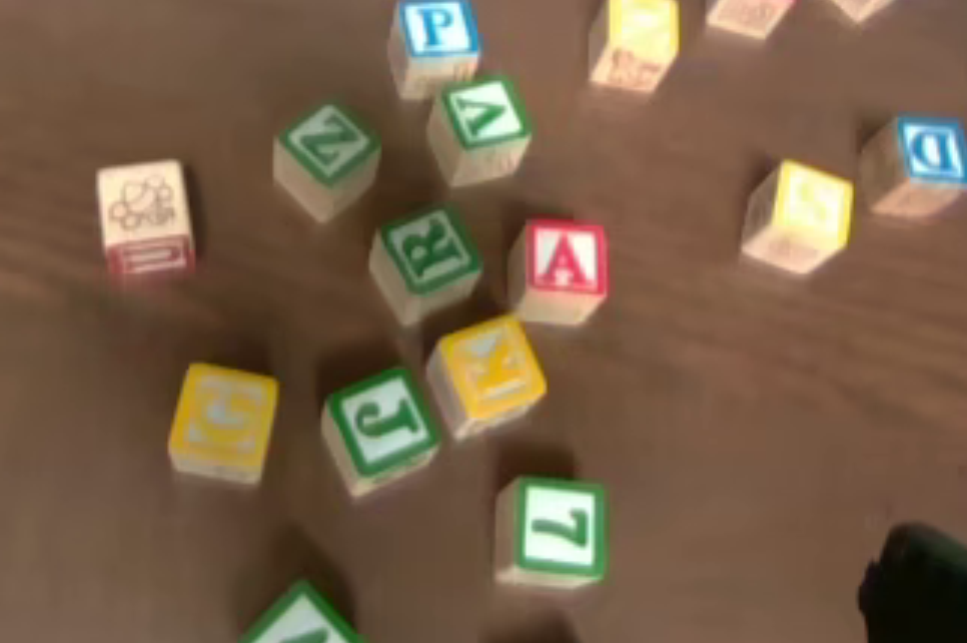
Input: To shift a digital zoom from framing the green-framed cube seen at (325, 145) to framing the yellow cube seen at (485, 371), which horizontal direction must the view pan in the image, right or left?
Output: Right.
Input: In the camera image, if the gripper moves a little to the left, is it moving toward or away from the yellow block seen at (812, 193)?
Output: Away from.
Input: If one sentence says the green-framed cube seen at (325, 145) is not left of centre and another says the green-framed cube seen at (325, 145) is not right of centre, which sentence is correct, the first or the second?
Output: The second.
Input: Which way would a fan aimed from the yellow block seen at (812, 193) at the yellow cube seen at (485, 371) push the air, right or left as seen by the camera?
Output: Left.
